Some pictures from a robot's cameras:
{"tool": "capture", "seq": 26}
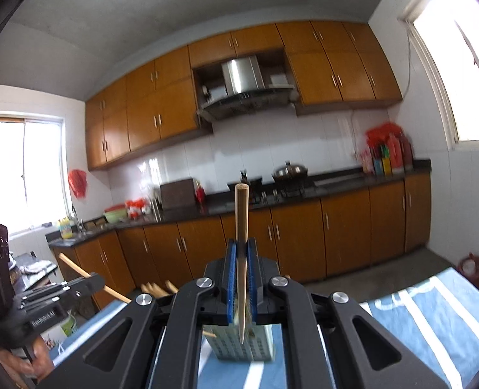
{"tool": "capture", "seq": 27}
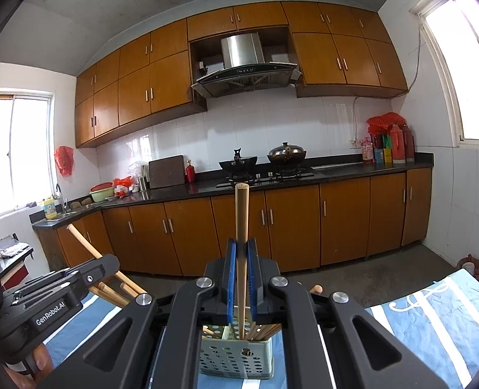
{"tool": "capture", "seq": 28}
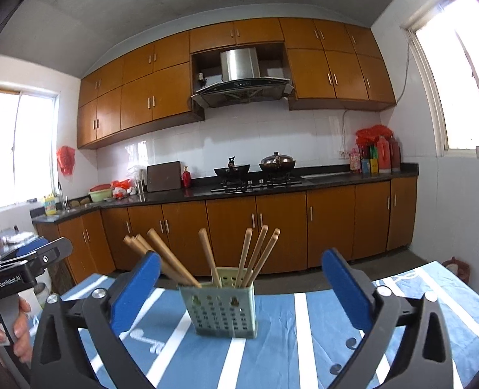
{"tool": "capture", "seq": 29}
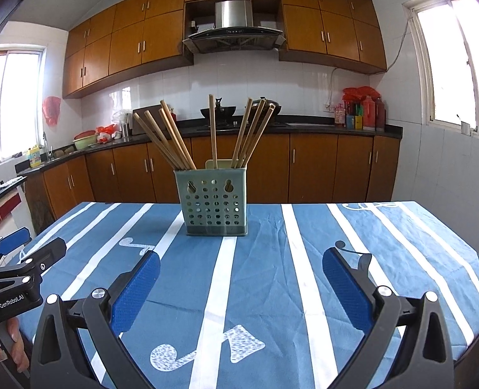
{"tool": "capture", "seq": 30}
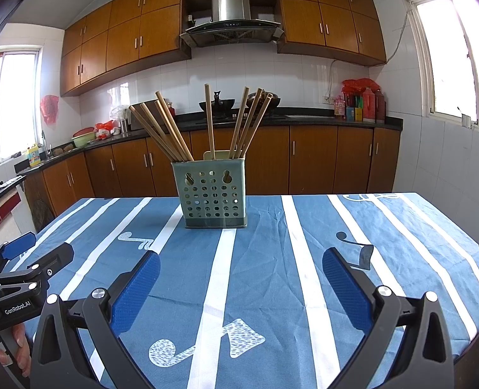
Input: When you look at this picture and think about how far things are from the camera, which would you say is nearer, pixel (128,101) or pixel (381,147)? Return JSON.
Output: {"result": "pixel (381,147)"}
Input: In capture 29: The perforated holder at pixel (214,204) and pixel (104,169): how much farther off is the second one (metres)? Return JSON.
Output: {"result_m": 1.17}
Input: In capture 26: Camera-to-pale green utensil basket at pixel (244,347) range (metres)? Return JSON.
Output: {"result_m": 0.30}
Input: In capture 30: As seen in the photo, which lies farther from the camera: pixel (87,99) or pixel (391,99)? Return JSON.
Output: {"result": "pixel (87,99)"}
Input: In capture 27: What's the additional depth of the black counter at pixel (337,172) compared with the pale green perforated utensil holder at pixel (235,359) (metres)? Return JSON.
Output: {"result_m": 1.13}
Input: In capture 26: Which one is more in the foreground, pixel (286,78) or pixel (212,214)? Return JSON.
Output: {"result": "pixel (212,214)"}
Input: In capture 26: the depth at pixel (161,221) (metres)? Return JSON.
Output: {"result_m": 1.60}
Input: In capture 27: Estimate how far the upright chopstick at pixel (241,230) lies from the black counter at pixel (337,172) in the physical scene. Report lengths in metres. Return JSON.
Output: {"result_m": 1.44}
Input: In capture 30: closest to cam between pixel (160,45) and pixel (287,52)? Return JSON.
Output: {"result": "pixel (160,45)"}
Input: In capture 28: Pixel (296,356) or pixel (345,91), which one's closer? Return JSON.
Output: {"result": "pixel (296,356)"}
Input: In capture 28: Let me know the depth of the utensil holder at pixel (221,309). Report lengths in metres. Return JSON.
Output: {"result_m": 0.32}
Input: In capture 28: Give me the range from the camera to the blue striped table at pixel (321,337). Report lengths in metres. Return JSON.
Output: {"result_m": 0.29}
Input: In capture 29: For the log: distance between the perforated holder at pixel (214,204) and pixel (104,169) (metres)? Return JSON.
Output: {"result_m": 1.73}
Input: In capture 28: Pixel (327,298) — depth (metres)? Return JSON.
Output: {"result_m": 0.41}
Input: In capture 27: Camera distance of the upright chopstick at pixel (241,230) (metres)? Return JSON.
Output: {"result_m": 0.11}
